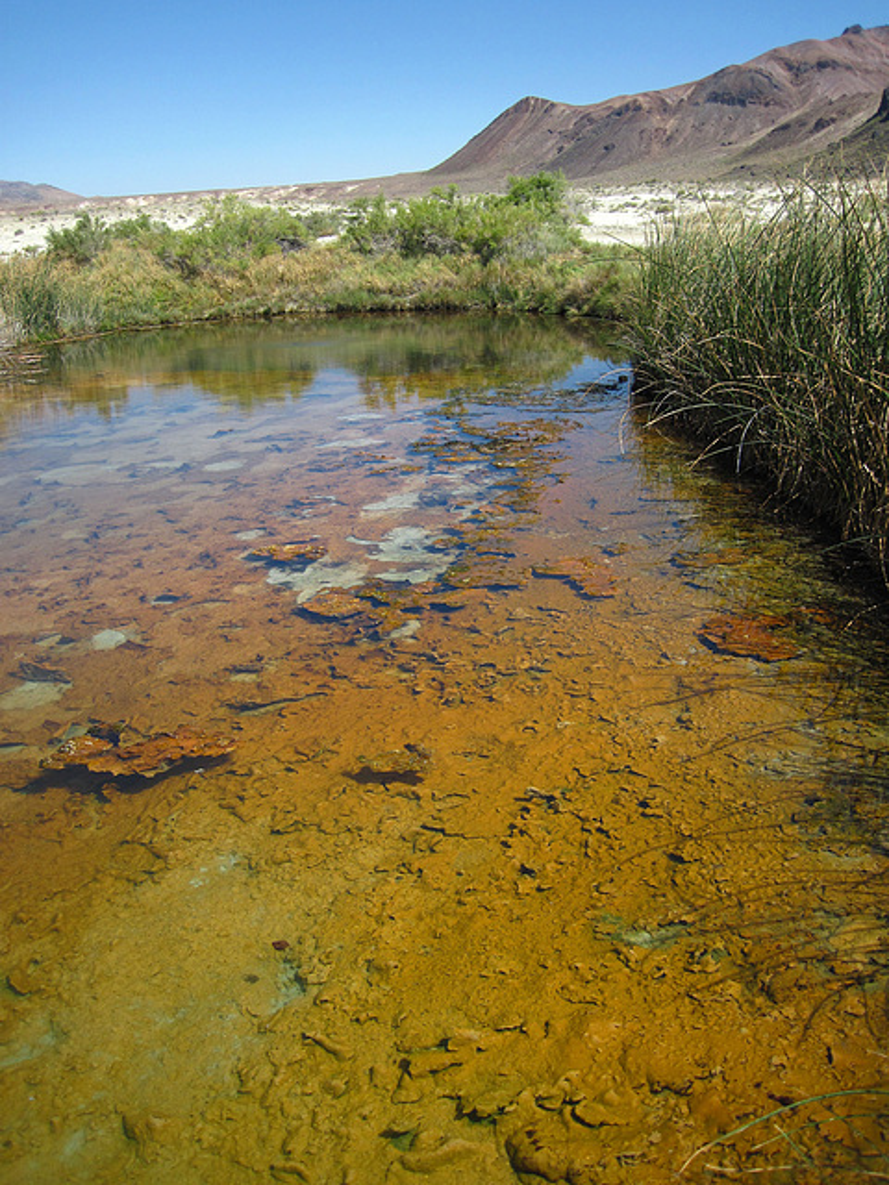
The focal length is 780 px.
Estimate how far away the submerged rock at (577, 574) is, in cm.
325.4
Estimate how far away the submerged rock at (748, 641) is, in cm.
266.6
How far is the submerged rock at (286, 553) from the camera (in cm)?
371.5
